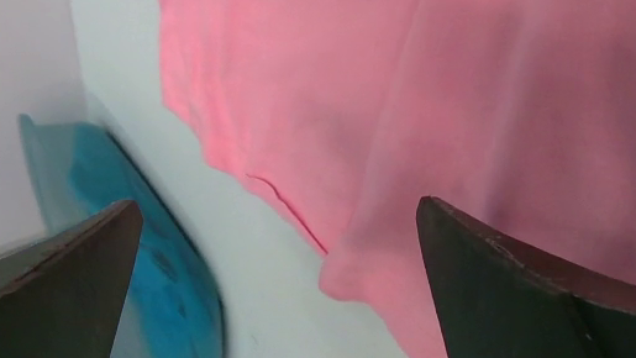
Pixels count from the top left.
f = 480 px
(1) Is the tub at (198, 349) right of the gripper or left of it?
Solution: left
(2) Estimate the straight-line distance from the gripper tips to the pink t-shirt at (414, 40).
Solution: 2.9in
